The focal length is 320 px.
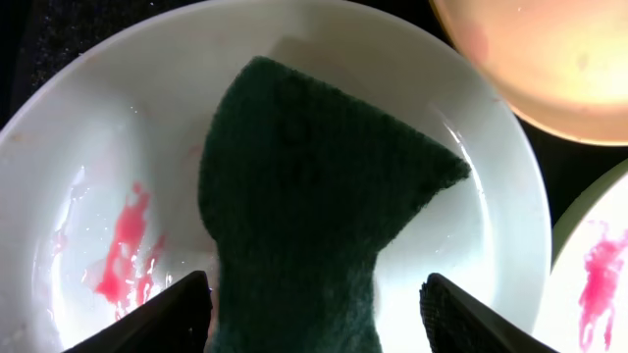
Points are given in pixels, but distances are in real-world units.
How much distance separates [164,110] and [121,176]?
0.025m

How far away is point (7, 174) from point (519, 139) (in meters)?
0.151

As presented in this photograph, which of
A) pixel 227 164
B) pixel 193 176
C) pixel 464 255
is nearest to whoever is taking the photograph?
pixel 227 164

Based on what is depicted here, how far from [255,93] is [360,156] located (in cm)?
3.1

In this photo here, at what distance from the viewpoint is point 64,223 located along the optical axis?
3.82 inches

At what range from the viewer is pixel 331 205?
8.6 cm

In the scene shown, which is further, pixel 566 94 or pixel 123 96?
pixel 566 94

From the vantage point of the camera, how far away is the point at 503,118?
10.2 centimetres

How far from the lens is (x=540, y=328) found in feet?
0.412

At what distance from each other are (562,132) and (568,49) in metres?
0.032

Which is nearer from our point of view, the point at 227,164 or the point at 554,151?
the point at 227,164

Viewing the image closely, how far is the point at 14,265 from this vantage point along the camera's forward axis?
0.308 feet

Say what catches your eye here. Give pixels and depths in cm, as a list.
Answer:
- dark green sponge (314, 186): 8.4 cm

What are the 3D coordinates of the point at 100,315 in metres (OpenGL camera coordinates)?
(-0.073, -0.046, -0.106)

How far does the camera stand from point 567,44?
11.6 cm

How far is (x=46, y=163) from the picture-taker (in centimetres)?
8.9

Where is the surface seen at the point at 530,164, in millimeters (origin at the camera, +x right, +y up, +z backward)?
(73, 4, -107)

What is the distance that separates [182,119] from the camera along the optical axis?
10.0 cm
